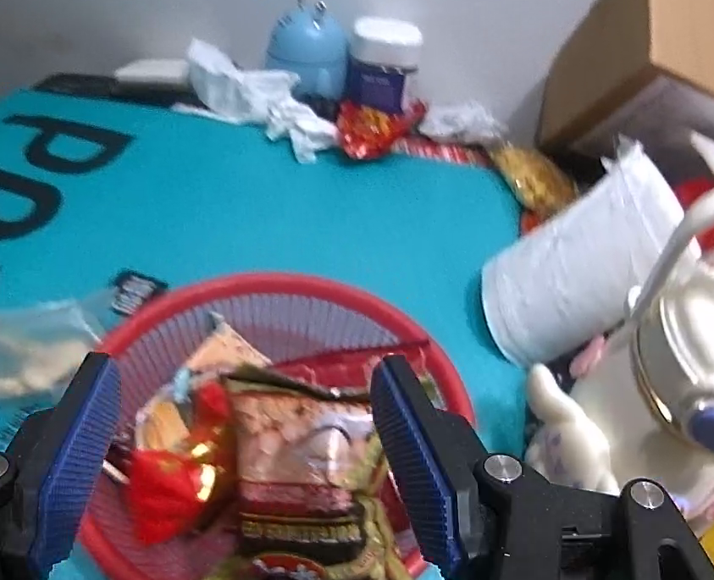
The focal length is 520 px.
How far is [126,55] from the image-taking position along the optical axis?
552 millimetres

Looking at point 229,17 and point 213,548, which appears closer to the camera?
point 213,548

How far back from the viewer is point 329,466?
15.4cm

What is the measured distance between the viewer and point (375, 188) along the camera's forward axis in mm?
432

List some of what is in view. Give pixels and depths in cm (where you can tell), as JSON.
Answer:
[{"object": "teal mat", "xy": [241, 190], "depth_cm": 41.1}, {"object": "red mesh basket", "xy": [284, 279]}, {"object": "cardboard box", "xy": [699, 55]}, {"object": "paper roll", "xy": [572, 267], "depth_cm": 27.2}, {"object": "red foil wrapper", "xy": [174, 483], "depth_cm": 19.1}]

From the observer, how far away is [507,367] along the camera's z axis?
12.26 inches

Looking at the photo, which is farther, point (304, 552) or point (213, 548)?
point (213, 548)

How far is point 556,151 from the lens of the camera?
48.2 centimetres

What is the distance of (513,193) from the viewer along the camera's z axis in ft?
1.447

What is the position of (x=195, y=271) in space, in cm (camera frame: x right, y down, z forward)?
(-11.0, -1.2, 34.4)

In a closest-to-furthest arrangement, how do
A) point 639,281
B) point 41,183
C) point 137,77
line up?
point 639,281
point 41,183
point 137,77

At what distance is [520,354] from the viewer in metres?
0.303

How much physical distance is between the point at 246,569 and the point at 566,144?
448 millimetres

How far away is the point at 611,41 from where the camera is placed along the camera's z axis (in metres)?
0.329

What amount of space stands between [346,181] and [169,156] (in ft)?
0.529

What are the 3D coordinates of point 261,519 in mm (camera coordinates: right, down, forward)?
(-28, 75, 156)

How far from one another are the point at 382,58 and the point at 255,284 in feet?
0.989

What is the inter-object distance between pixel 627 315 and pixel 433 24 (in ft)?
1.270
